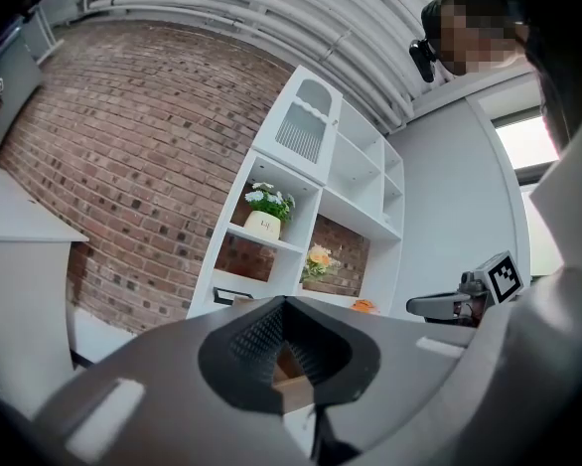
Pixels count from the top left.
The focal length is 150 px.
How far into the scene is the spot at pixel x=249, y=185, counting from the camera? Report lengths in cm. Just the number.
68.5

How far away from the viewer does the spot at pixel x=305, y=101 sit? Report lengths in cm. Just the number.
53.0

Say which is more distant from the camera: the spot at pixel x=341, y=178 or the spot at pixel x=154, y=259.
spot at pixel x=341, y=178

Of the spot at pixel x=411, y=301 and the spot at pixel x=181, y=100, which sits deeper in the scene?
spot at pixel x=181, y=100

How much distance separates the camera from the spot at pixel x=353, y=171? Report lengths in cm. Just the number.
85.9

